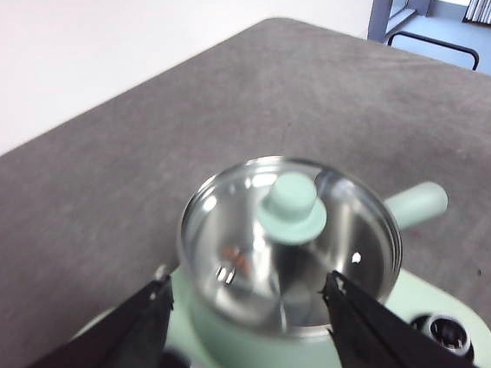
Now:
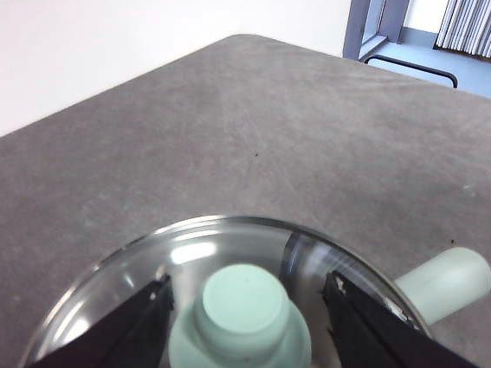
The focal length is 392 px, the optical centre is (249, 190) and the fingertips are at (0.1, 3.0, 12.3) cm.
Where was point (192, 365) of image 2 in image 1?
[269, 219]
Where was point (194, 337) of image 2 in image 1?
[269, 208]
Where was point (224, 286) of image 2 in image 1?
[285, 181]
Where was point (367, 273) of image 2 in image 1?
[362, 191]
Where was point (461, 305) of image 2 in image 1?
[424, 217]
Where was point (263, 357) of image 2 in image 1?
[302, 214]
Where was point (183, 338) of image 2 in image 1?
[262, 210]
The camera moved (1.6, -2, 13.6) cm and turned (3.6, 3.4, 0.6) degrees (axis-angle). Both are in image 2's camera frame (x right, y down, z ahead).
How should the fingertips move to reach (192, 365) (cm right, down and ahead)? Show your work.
Match in image 1: (269, 219)
Lens distortion: small
With the camera's turn undone = (269, 219) rotated by (-3.6, -3.4, -0.6) degrees = (246, 244)
Disparity in y = 244 - 365 = -121 px
Pixels from centre = 244 - 190 = 54 px
Depth = (focal length * move down - pixels from centre * move ahead) / disparity = (392 * (-2) - 54 * 13.6) / (-121) = (-784 - 734.4) / (-121) = -1518.4 / (-121) = 12.5 cm
Right of the camera = (x - centre x) * depth / focal length = (192 - 249) * 12.5 / 392 = -1.8 cm
Down from the camera = (y - centre y) * depth / focal length = (365 - 190) * 12.5 / 392 = 5.6 cm
From the fingertips = (right, down, depth) - fingertips = (-1.8, 5.6, 12.5) - (0.1, 3.0, 12.3) = (-1.9, 2.6, 0.2) cm
Between the fingers? no
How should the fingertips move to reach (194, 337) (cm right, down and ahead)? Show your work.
Match in image 1: (269, 208)
Lens distortion: small
With the camera's turn undone = (269, 208) rotated by (-3.6, -3.4, -0.6) degrees = (246, 233)
Disparity in y = 233 - 337 = -104 px
Pixels from centre = 233 - 190 = 43 px
Depth = (focal length * move down - pixels from centre * move ahead) / disparity = (392 * (-2) - 43 * 13.6) / (-104) = (-784 - 584.8) / (-104) = -1368.8 / (-104) = 13.2 cm
Right of the camera = (x - centre x) * depth / focal length = (194 - 249) * 13.2 / 392 = -1.9 cm
Down from the camera = (y - centre y) * depth / focal length = (337 - 190) * 13.2 / 392 = 4.9 cm
From the fingertips = (right, down, depth) - fingertips = (-1.9, 4.9, 13.2) - (0.1, 3.0, 12.3) = (-2.0, 1.9, 0.9) cm
Between the fingers? no
